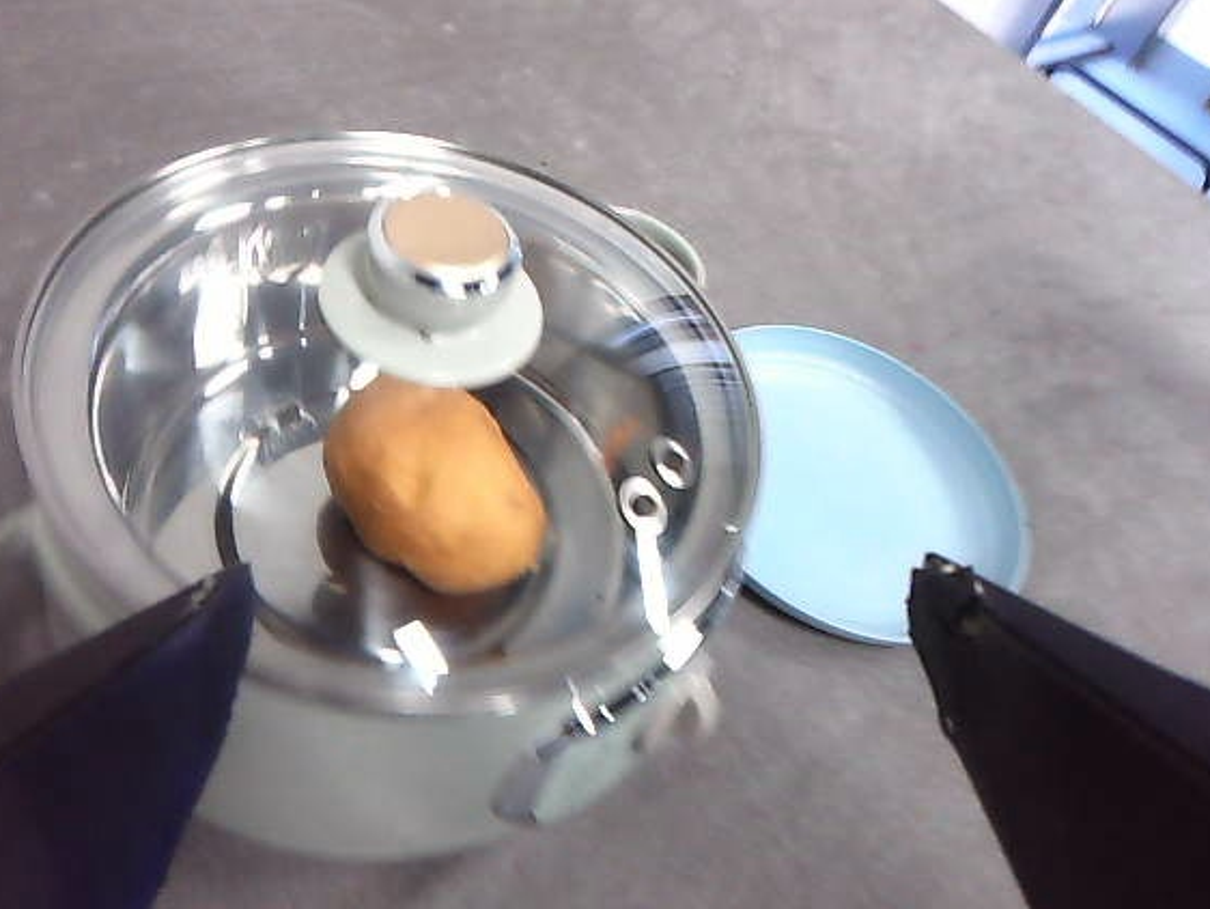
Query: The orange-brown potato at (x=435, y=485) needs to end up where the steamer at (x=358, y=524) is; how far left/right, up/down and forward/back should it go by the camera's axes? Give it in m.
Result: 0.033 meters to the left, then 0.017 meters down, then 0.023 meters forward
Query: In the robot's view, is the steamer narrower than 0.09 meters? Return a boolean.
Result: false
